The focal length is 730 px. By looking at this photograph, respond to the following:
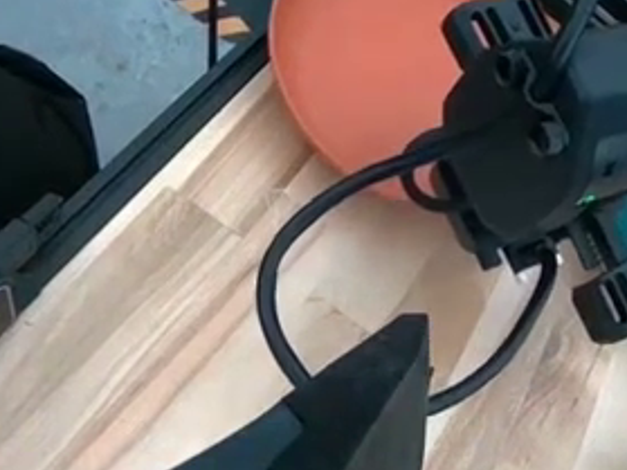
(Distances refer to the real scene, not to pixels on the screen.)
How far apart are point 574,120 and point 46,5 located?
4.129ft

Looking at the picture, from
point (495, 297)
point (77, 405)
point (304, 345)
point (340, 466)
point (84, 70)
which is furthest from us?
point (84, 70)

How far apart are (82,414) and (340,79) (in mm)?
228

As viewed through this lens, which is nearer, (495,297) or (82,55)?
(495,297)

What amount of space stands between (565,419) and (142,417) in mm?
222

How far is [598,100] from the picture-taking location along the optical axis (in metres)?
0.198

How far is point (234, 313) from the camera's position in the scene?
0.370m

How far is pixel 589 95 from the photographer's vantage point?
198mm

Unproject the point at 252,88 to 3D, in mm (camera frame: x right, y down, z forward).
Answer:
(-32, -83, 425)

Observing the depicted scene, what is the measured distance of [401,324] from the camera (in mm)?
99

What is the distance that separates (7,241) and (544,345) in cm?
27.7

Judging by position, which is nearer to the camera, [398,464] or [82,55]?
[398,464]

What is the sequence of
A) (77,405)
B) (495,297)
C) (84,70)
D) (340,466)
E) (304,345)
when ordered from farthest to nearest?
1. (84,70)
2. (495,297)
3. (304,345)
4. (77,405)
5. (340,466)

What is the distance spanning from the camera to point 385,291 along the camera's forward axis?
398mm

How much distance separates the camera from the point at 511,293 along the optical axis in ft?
1.377

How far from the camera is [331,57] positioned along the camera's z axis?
1.457 ft

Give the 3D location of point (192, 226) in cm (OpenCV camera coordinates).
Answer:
(-5.8, -0.5, 38.2)

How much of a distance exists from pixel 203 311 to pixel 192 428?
54mm

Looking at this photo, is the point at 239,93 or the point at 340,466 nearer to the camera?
the point at 340,466

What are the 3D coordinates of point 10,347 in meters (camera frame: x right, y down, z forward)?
(-0.123, 0.047, 0.338)

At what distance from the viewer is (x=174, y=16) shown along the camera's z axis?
1.369 meters

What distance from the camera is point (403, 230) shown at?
0.416 metres

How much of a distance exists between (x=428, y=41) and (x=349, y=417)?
16.97 inches
